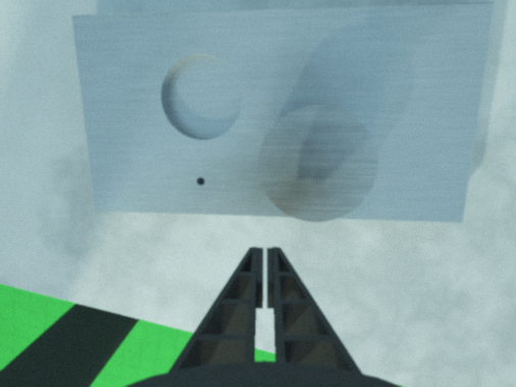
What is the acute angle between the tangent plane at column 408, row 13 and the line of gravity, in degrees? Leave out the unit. 90
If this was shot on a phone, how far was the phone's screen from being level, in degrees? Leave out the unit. 16
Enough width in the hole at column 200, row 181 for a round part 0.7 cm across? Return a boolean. false
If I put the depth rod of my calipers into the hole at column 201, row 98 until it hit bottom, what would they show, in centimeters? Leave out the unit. 0.8
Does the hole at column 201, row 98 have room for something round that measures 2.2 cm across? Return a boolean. true
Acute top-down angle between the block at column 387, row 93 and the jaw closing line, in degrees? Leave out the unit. 0
